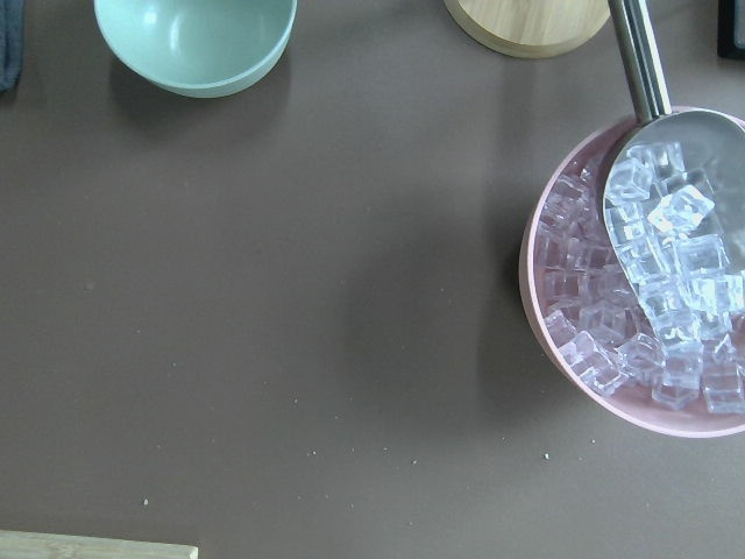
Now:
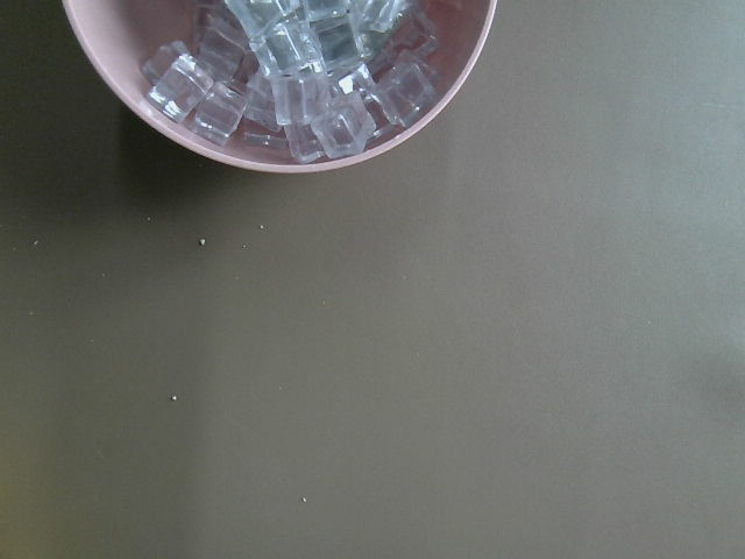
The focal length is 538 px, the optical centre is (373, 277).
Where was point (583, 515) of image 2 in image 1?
out of view
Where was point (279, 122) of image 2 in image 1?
[664, 383]
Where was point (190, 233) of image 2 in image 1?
[536, 449]
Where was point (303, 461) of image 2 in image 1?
out of view
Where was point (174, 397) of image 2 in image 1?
out of view
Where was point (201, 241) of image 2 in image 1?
[546, 455]
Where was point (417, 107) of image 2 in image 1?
out of view
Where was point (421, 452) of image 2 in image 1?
out of view
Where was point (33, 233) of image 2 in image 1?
[412, 453]
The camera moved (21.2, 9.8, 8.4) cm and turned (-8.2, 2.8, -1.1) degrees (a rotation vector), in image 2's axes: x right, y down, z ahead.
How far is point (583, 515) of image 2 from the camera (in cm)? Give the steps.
Match in image 1: out of view, so can't triangulate
Depth by eye ≈ 37.0 cm
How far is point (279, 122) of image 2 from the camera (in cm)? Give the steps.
Match in image 1: (664, 383)
Lens distortion: small
Without the rotation = (664, 383) rotated by (8.2, -2.8, 1.1) degrees = (625, 308)
Disparity in x = 625 - 279 = 346 px
Pixels from centre = 625 - 373 = 252 px
Depth = (focal length · move right - pixels from centre · move ahead) / disparity = (538 · 21.2 - 252 · 8.4) / 346 = (11405.6 - 2116.8) / 346 = 9288.8 / 346 = 26.8 cm
